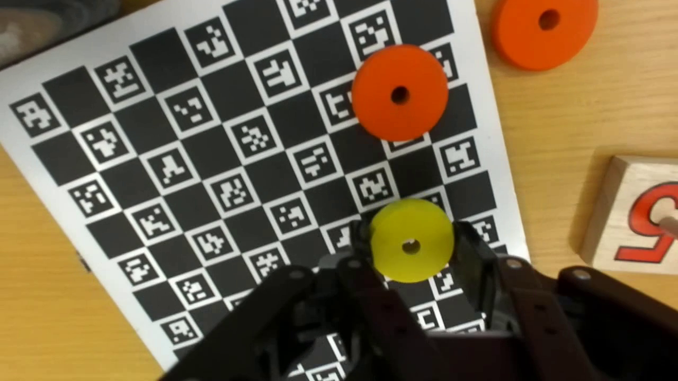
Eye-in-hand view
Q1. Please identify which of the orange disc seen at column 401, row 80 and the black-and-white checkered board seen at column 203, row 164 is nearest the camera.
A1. the orange disc

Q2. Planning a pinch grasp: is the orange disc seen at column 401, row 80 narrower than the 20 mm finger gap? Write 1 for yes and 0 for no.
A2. 0

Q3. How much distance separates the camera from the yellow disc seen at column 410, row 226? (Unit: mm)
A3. 159 mm

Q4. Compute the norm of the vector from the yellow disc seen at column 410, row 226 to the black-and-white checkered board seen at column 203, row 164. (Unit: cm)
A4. 9.3 cm

